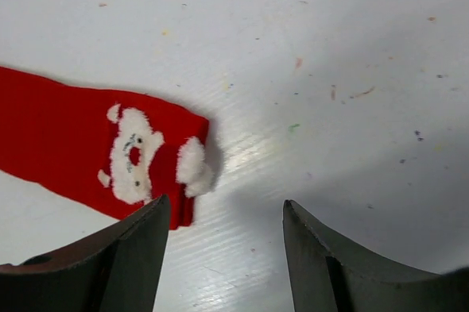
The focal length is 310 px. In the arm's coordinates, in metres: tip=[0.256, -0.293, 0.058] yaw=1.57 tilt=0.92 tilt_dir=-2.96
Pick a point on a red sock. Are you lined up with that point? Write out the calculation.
Red sock: pixel (110, 150)
Where the gripper would land, going straight down: (246, 198)
Gap right in the image ≈ -0.094 m
Gap up in the image ≈ 0.031 m
Image right, in the arm's axes = (cos(yaw), sin(yaw)) = (cos(1.57), sin(1.57)) = (0.001, 1.000)
Image up, in the arm's axes = (-sin(yaw), cos(yaw)) = (-1.000, 0.001)
Move = gap right × image right + gap up × image up = -0.094 × (0.001, 1.000) + 0.031 × (-1.000, 0.001) = (-0.031, -0.094) m
Target = tip + move = (0.256, -0.293) + (-0.031, -0.094) = (0.225, -0.387) m
Length of the move = √((-0.031)² + (-0.094)²) = 0.099 m
Lined up (within 0.02 m)? 0.099 ≥ 0.02, so no
